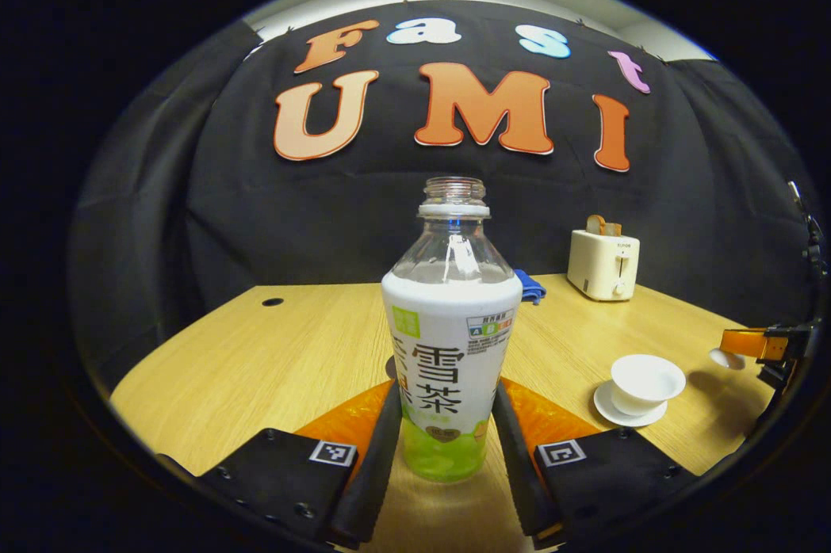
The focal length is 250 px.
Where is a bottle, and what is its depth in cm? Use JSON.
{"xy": [450, 284], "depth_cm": 8.2}
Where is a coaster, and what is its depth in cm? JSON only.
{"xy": [623, 419], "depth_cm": 14.2}
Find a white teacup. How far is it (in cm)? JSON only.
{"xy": [648, 377], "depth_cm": 15.9}
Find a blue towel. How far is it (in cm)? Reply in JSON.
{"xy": [535, 290], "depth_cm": 49.0}
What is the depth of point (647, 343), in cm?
29.3
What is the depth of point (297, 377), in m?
0.245
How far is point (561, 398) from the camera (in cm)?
21.2
